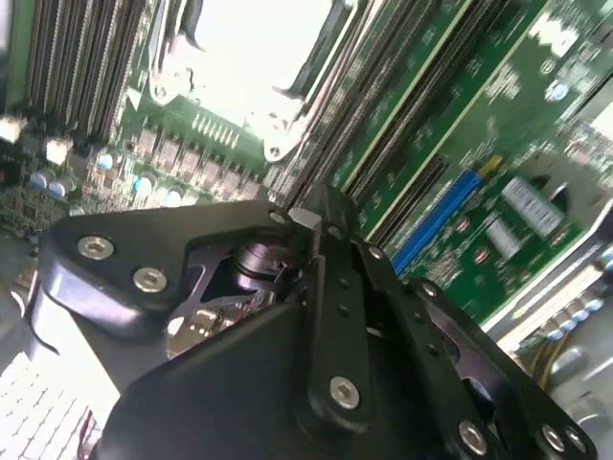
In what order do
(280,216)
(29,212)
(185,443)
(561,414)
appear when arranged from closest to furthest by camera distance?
(185,443)
(561,414)
(280,216)
(29,212)

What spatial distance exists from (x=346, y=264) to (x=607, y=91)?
0.14 metres

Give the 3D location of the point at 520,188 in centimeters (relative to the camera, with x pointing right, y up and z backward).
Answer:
(8.3, 1.5, -14.5)

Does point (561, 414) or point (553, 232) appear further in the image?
point (553, 232)

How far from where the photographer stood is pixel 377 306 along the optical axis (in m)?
0.11

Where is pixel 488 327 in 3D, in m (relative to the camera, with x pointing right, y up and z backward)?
(0.066, -0.036, -0.137)

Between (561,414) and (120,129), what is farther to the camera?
(120,129)

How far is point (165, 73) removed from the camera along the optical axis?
0.16 metres

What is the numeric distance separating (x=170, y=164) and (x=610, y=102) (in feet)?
0.63

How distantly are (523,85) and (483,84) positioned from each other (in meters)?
0.04

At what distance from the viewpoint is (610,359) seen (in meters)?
0.20

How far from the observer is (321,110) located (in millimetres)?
166

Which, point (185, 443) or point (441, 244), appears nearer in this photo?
point (185, 443)

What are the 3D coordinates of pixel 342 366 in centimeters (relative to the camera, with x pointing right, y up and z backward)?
(0.7, -2.6, -7.1)

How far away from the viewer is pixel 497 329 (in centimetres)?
13.8

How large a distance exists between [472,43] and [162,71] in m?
0.13

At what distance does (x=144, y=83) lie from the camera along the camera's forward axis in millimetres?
164

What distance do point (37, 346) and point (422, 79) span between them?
158 mm

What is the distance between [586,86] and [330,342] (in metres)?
0.16

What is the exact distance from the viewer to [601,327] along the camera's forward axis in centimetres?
21.4

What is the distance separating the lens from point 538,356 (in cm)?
23.6

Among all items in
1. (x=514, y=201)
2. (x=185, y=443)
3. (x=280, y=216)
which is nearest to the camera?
(x=185, y=443)

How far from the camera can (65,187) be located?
0.609ft
